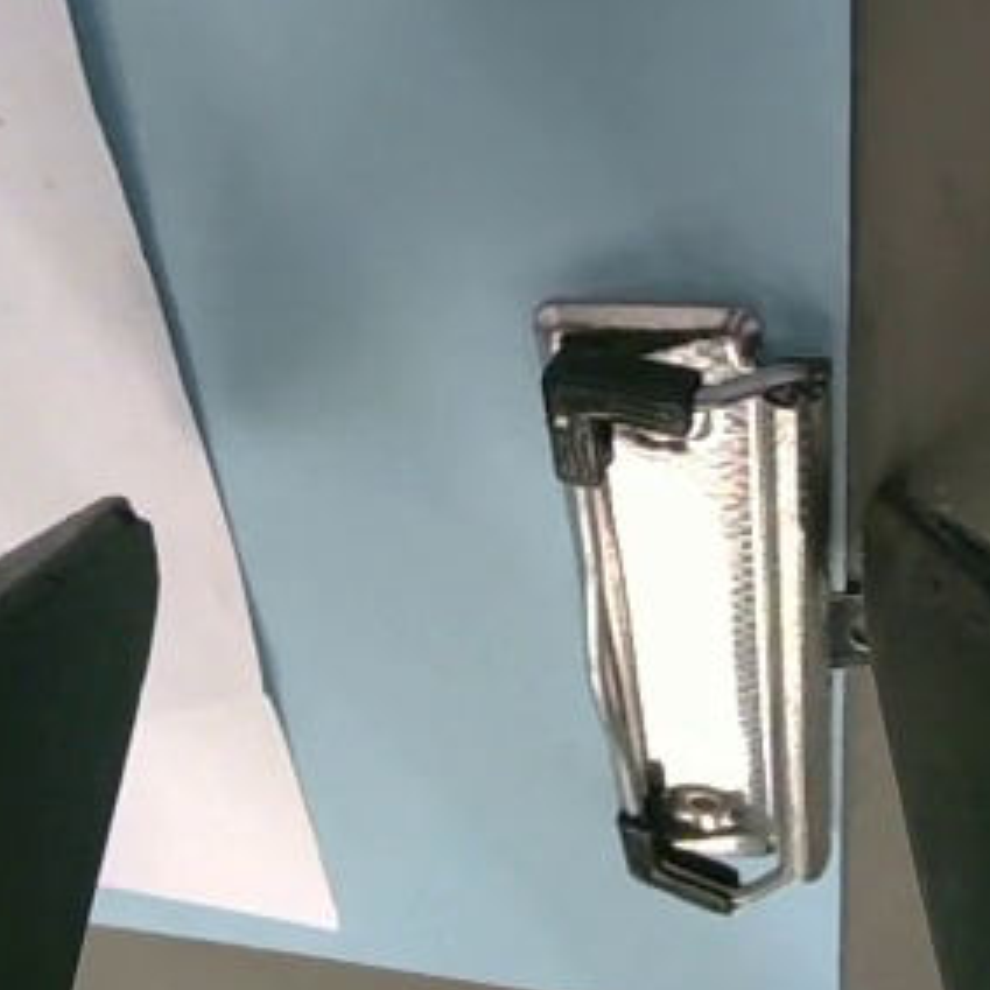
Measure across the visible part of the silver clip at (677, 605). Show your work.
Actual size ≈ 2.9 cm
Endpoints: (584, 611), (832, 597)
Size in the image = sqrt((832 - 584)^2 + (611 - 597)^2) = 248 px
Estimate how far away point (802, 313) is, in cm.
13.5
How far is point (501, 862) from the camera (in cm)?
21.7
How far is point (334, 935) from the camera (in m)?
0.247
